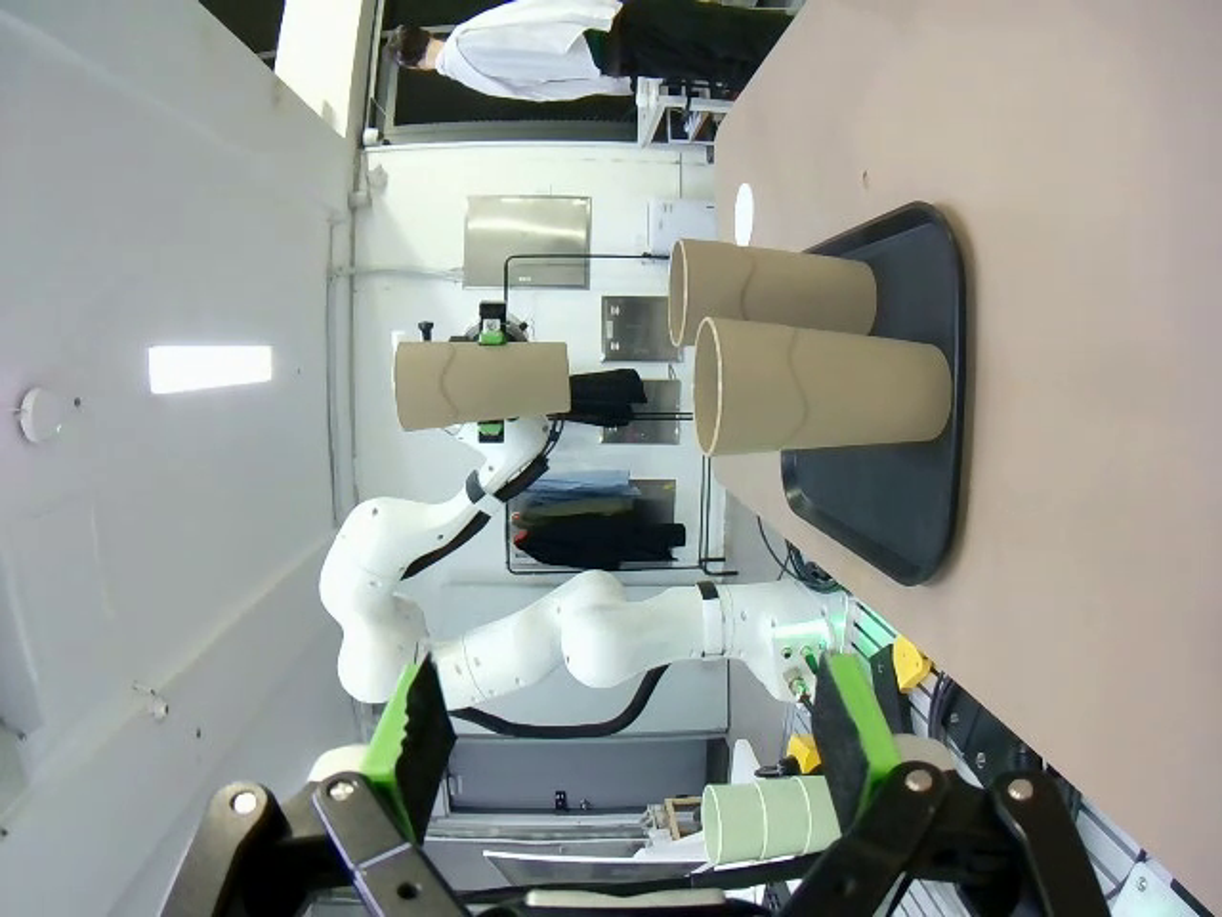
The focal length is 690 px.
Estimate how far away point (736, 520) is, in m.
4.06
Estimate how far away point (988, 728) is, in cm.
54.2
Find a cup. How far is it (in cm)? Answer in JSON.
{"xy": [718, 281], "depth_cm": 48.8}
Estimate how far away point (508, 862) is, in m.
0.94
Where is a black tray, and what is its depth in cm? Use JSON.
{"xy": [884, 501], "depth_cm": 50.8}
